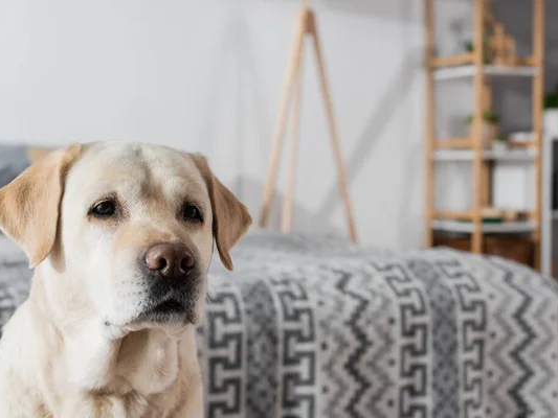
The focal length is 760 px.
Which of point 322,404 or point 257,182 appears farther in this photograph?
point 257,182

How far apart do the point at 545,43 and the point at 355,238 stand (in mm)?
2072

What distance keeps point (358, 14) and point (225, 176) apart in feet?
4.03

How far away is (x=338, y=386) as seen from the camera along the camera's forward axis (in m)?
1.87

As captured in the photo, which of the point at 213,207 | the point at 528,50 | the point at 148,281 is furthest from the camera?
the point at 528,50

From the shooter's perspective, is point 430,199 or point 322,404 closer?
point 322,404

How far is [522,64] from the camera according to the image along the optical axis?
4.33 metres

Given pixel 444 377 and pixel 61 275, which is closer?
pixel 61 275

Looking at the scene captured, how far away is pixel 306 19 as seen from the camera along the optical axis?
3715 mm

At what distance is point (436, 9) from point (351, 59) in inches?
25.9

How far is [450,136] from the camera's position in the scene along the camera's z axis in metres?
4.63

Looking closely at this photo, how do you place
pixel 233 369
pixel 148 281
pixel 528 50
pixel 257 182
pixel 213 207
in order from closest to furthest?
pixel 148 281 → pixel 213 207 → pixel 233 369 → pixel 257 182 → pixel 528 50

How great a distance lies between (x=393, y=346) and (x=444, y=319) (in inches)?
7.0

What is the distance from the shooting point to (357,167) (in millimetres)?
4383

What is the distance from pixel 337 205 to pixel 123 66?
4.68ft

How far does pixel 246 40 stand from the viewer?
4.03 metres

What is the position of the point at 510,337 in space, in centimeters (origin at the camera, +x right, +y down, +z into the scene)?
(64, 35, 209)

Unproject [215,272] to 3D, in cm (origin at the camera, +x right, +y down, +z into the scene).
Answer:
(-17, 16, 196)

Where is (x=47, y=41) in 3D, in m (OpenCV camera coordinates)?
(-1.09, -0.79, 3.57)

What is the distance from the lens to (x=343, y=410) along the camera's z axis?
187 cm

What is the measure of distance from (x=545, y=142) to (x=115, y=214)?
368cm

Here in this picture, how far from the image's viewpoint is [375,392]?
1.93 metres

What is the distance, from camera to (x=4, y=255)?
2.00m
